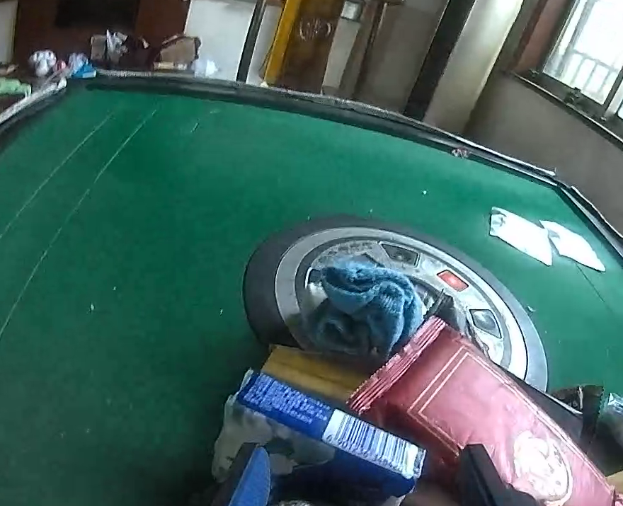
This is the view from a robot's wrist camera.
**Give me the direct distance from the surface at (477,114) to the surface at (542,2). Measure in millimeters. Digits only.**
708

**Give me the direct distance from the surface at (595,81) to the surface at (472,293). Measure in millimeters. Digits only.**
1856

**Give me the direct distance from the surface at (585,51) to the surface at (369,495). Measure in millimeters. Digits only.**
2233

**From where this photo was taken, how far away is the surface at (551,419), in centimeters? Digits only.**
18.0

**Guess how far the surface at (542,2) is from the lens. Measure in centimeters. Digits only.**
165.9

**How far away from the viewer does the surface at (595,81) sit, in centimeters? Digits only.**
155.6

